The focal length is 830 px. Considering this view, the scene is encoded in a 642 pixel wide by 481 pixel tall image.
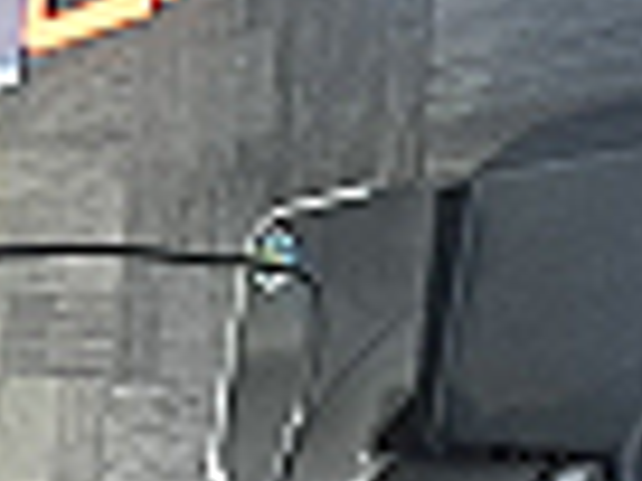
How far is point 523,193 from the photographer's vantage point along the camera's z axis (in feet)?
2.385

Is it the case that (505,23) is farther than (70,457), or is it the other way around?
(70,457)

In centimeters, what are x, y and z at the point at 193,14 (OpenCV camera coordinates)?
(-21.0, -37.5, 143.6)

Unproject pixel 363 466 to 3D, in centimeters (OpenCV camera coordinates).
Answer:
(3.4, 17.8, 63.1)

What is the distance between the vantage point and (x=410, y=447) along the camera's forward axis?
2.162 feet

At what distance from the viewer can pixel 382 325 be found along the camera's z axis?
72.5 cm

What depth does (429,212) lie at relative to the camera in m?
0.732

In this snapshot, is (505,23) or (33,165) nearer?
(505,23)

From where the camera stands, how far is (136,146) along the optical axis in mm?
1472

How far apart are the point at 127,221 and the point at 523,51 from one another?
756mm

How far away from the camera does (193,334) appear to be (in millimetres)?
1292

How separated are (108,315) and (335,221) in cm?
75.9

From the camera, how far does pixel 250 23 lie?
4.440ft

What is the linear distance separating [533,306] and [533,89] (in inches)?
16.20

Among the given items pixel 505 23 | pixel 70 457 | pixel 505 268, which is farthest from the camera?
pixel 70 457

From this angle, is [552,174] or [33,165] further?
[33,165]

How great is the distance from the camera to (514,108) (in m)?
1.009

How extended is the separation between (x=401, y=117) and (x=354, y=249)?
0.395m

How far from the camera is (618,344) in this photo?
0.607 m

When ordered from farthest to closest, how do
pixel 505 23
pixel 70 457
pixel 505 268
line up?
pixel 70 457 → pixel 505 23 → pixel 505 268

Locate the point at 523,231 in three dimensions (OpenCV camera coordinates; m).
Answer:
(0.177, -0.008, 0.709)

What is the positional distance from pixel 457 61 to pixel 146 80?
24.83 inches

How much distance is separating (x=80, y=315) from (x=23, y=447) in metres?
0.294
